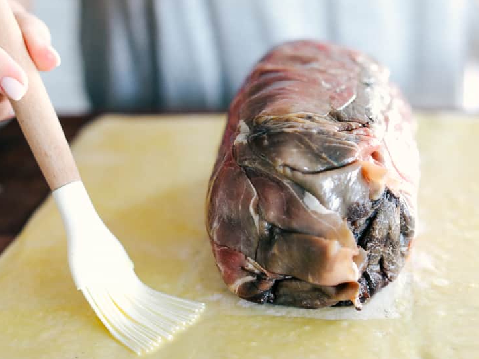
I need the length of the white brush head at <117, 279>. No need to be exact. Answer in a sentence.
Answer:
It's 3 inches long.
What gripper opening do I need for the prosciutto wrapped meat at <313, 180>? No need to be exact. Tell me briefly.
Answer:
4 inches wide.
Using depth, how far is the prosciutto wrapped meat at <313, 180> from the white brush head at <117, 279>? No need to be exact. Tell me briefly.
Answer:
Approximately 4 inches.
